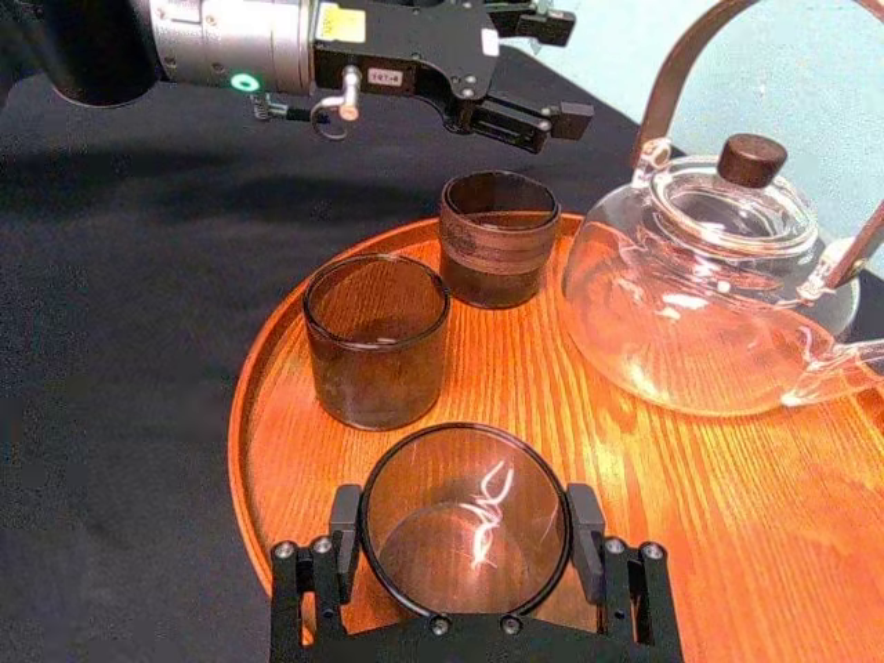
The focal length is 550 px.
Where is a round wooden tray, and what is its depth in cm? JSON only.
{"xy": [718, 484], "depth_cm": 25.3}
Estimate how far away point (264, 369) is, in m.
0.283
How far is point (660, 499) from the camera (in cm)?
24.6
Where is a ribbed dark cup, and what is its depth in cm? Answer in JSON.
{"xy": [497, 239], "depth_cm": 29.8}
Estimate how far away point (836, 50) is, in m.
0.400
